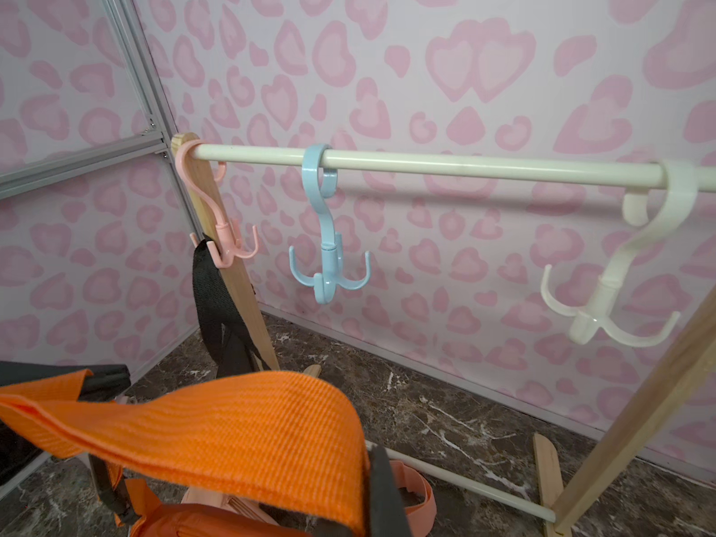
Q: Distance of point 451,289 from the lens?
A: Estimated at 528 millimetres.
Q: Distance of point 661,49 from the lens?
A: Estimated at 287 millimetres.
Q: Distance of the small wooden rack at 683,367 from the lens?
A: Estimated at 222 millimetres.
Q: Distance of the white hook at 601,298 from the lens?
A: Estimated at 220 millimetres.
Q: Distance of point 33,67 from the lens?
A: Estimated at 460 millimetres.
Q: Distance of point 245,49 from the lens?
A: Estimated at 481 millimetres.
